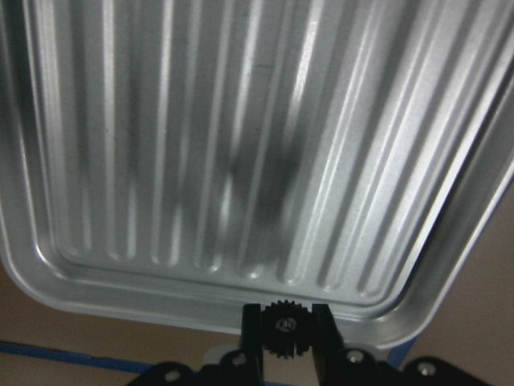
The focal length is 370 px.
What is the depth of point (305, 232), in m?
0.170
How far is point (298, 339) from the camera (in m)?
0.148
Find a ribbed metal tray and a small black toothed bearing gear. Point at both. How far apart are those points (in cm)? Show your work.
Ribbed metal tray: pixel (210, 157), depth ≈ 15.4 cm
Small black toothed bearing gear: pixel (286, 321), depth ≈ 15.3 cm
Gap in the image plane ≈ 7.4 cm
Depth gap = 15.4 - 15.3 = 0.1 cm
Distance = √(gap in the image plane² + depth gap²) = √(7.4² + 0.1²) = 7.4 cm
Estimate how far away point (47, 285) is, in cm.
17.7
